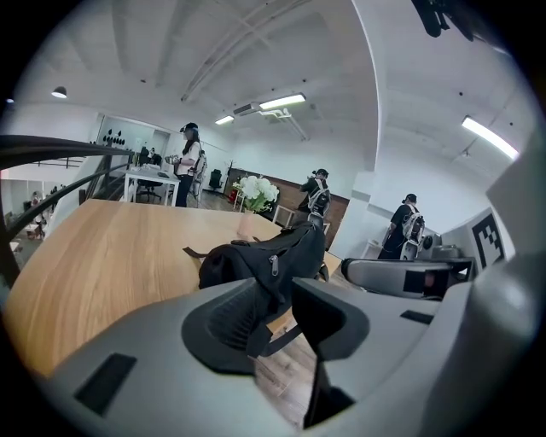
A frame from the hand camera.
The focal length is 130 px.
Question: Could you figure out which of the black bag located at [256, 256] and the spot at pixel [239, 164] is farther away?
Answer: the spot at pixel [239, 164]

